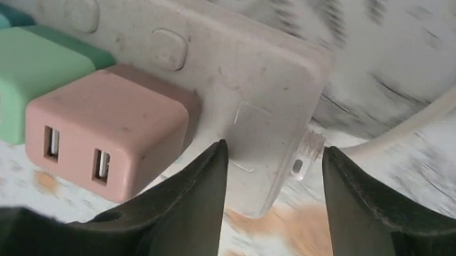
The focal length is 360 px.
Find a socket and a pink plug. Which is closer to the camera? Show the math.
Socket: at (215, 45), depth ≈ 13.3 cm
Pink plug: at (108, 116), depth ≈ 11.2 cm
Compare the depths: 11.2 < 13.3
Closer: pink plug
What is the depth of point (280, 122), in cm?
13.8
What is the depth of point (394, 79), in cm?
15.2
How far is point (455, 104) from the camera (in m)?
0.148
